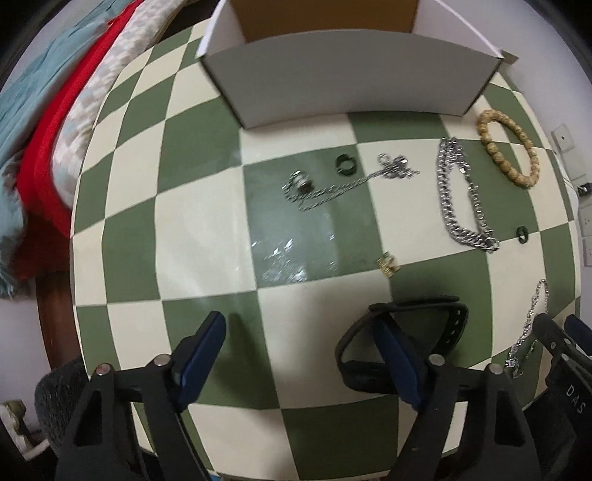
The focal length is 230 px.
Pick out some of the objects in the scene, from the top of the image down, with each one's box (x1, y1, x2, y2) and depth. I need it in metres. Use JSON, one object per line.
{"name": "silver chain necklace", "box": [437, 137, 500, 253], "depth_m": 0.123}
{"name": "silver chain necklace", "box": [282, 154, 420, 212], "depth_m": 0.128}
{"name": "black ring", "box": [335, 154, 357, 176], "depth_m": 0.132}
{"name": "gold hair clip", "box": [376, 252, 401, 278], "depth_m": 0.123}
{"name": "black smartwatch", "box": [335, 296, 468, 409], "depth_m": 0.072}

